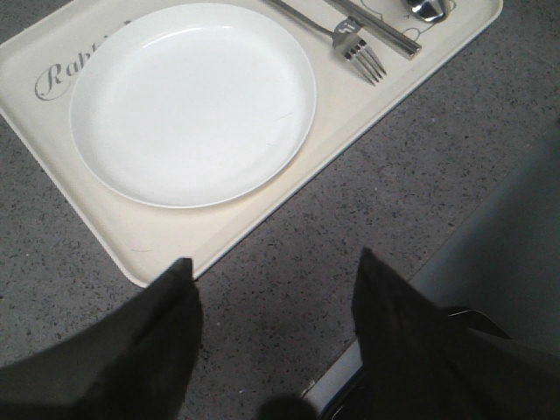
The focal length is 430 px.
Q1. what is distance between the spot at pixel (329,249) and the spot at pixel (393,275)
I need it in cm.
A1. 18.9

Q2. what is distance between the spot at pixel (133,54) and the spot at pixel (149,281)
I need it in cm.
A2. 19.0

Q3. what is distance between the spot at pixel (108,333) and the spot at pixel (206,59)
I need it in cm.
A3. 31.2

Q4. Along the viewing direction, how far away is the spot at pixel (149,281) (cm)?
A4. 28.3

Q5. Which is the far one, the spot at pixel (108,333) or the spot at pixel (329,249)?
A5. spot at pixel (329,249)

Q6. Checking: how far is the spot at pixel (206,59) from my camera right now (cm)?
A6. 35.6

